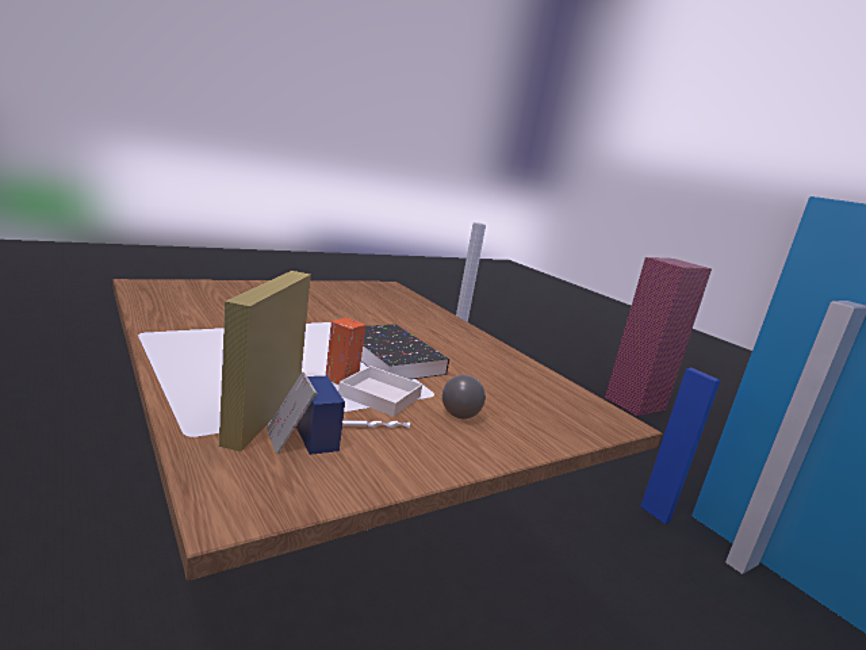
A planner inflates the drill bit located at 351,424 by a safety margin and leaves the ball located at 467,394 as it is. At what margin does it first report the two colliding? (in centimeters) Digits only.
7
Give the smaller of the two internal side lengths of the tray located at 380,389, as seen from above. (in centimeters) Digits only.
9
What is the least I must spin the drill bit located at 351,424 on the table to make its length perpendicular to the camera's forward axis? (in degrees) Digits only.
14
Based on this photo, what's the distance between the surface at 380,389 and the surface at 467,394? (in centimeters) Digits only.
16
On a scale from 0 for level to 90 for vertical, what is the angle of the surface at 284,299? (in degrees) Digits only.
90
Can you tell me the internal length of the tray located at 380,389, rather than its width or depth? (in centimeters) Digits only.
10
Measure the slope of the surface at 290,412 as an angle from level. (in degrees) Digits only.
63
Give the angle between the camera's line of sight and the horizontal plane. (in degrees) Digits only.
18
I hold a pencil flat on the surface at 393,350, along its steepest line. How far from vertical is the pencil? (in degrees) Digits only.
90
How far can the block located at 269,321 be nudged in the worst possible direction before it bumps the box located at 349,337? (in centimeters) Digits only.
6
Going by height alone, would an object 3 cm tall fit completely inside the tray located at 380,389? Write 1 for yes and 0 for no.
0
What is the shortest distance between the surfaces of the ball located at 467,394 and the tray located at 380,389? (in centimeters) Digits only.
4
